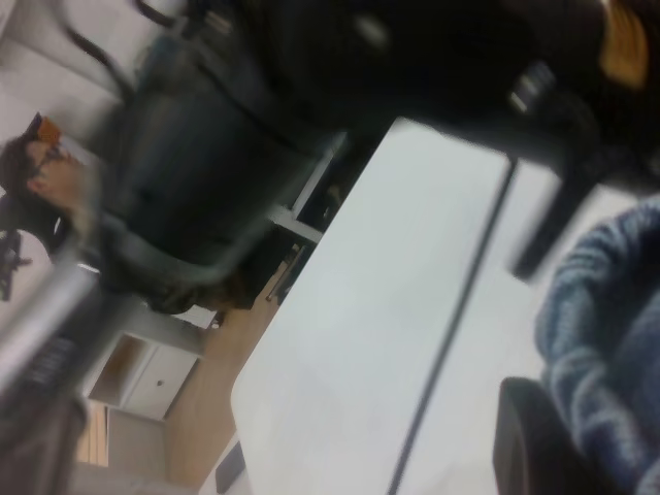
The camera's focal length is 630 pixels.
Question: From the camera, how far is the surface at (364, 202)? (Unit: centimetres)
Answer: Roughly 76.3 centimetres.

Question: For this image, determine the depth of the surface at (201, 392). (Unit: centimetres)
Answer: That's 373.5 centimetres.

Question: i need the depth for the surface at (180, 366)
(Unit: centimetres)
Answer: It's about 400.2 centimetres away.

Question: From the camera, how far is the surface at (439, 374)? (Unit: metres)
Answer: Close to 0.534 metres.

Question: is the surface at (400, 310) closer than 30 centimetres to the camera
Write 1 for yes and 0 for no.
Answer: 0

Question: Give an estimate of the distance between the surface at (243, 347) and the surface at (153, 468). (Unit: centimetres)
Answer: Around 103.5 centimetres, point to point.

